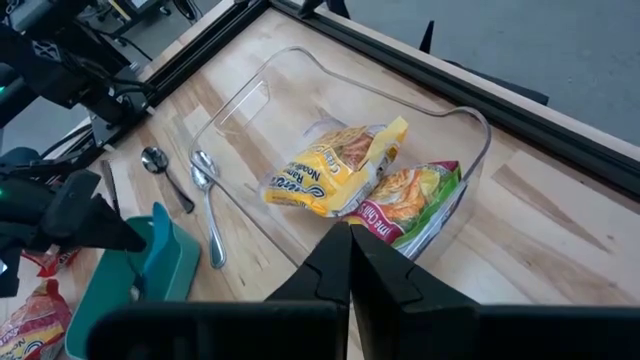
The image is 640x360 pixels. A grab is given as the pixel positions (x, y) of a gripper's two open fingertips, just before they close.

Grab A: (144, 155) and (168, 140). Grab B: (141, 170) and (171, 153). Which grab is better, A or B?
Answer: B

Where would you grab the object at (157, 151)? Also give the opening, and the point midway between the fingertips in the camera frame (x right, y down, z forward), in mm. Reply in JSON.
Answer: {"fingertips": [[142, 169], [170, 154]], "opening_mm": 58, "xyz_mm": [-270, -32, 534]}

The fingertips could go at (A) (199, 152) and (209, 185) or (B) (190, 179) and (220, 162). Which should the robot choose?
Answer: B

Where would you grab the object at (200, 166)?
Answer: [[184, 183], [226, 156]]

